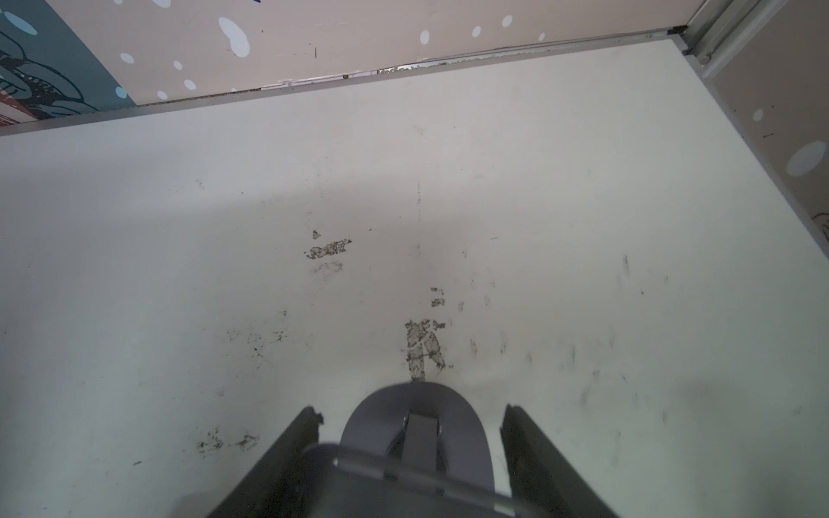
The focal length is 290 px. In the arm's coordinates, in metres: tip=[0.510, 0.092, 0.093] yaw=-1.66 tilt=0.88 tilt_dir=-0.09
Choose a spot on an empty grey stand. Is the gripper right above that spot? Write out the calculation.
Empty grey stand: at (417, 404)
Spot straight below the gripper: (412, 410)
Offset right in the picture ~ 0.003 m
Offset up in the picture ~ 0.003 m
Picture right, in the arm's axes = (cos(yaw), sin(yaw)) = (cos(-1.66), sin(-1.66)) = (-0.089, -0.996)
Picture up, in the arm's axes = (-sin(yaw), cos(yaw)) = (0.996, -0.089)
Move = offset right * picture right + offset up * picture up = 0.003 * (-0.089, -0.996) + 0.003 * (0.996, -0.089) = (0.003, -0.003) m
New position = tip + move = (0.510, 0.092) + (0.003, -0.003) = (0.513, 0.089) m
Distance to move = sqrt(0.003**2 + (-0.003)**2) = 0.004 m
Lined up (within 0.02 m)? 0.004 < 0.02, so yes
